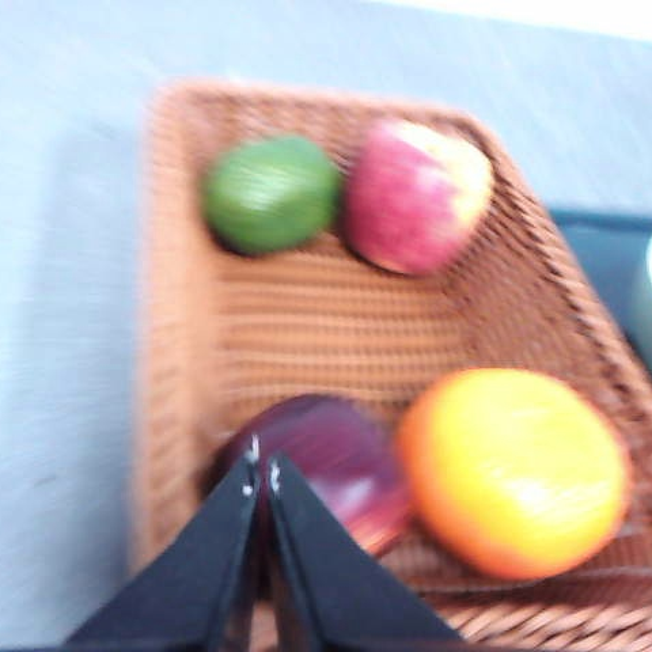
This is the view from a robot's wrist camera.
A rope from the camera is just long enough to reach the apple at x=419, y=189. Would it reach the dark maroon plum-like fruit at x=325, y=433 too? -> Yes
If this photo were converted to a disparity image with closer points shown lighter, which would be lighter, the dark maroon plum-like fruit at x=325, y=433 or the apple at x=419, y=189? -> The dark maroon plum-like fruit
